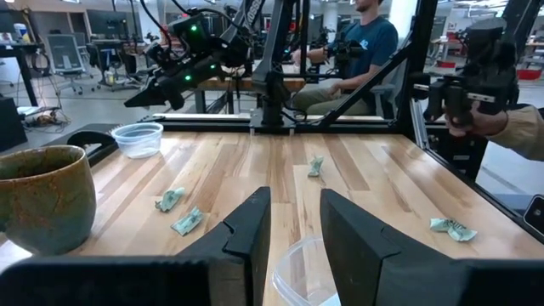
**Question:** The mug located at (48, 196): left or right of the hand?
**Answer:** left

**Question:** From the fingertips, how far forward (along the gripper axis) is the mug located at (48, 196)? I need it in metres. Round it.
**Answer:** roughly 0.16 m

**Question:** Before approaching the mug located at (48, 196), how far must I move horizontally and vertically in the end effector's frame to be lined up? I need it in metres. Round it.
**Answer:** left: 0.25 m, then down: 0.08 m

